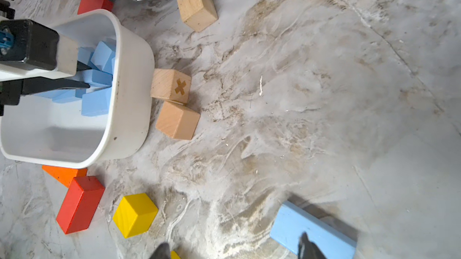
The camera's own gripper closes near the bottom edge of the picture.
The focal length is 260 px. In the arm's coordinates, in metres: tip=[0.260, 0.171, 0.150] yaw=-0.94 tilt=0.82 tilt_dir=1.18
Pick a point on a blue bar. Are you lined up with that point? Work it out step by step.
Blue bar: at (331, 248)
Going straight down, the gripper lands at: (318, 208)
Offset right in the image ≈ 0.011 m
Offset up in the image ≈ -0.023 m
Image right, in the arm's axes = (cos(yaw), sin(yaw)) = (cos(-0.94), sin(-0.94)) = (0.590, -0.808)
Image up, in the arm's axes = (-sin(yaw), cos(yaw)) = (0.808, 0.590)
Move = offset right × image right + offset up × image up = 0.011 × (0.590, -0.808) + (-0.023) × (0.808, 0.590) = (-0.012, -0.022) m
Target = tip + move = (0.260, 0.171) + (-0.012, -0.022) = (0.248, 0.149) m
Length of the move = √((-0.012)² + (-0.022)²) = 0.025 m
Lined up (within 0.02 m)? 0.025 ≥ 0.02, so no
